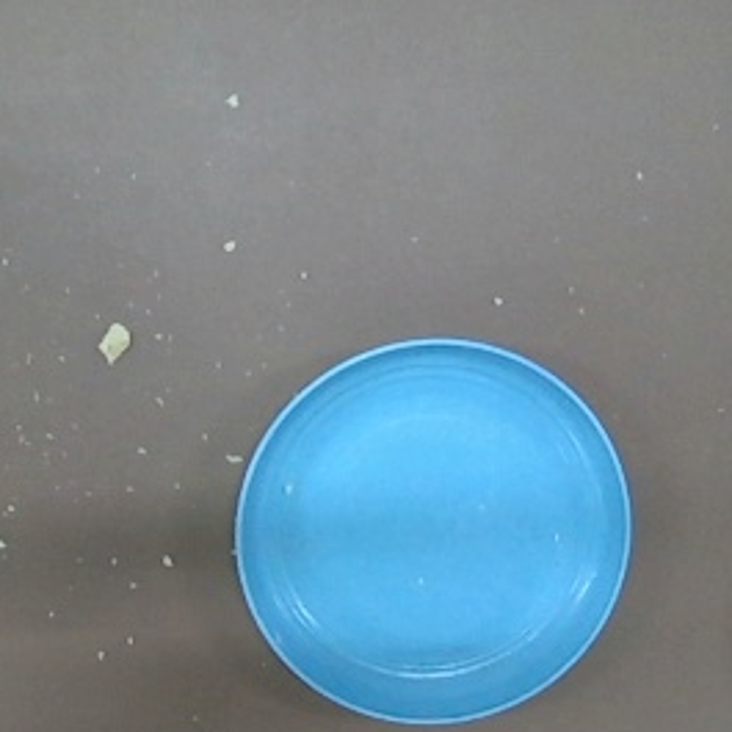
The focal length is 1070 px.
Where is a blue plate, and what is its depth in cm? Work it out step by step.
Location: (435, 520)
Edge pixels: (295, 671), (572, 393)
Span in pixels = sqrt((572 - 295)^2 + (671 - 393)^2) = 392 px
Physical span: about 19.8 cm
Depth = focal length * physical span / span in pixels = 1070 * 19.8 / 392 = 54.0 cm
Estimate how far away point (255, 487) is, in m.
0.54
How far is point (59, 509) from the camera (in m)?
0.56
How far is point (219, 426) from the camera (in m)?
0.55
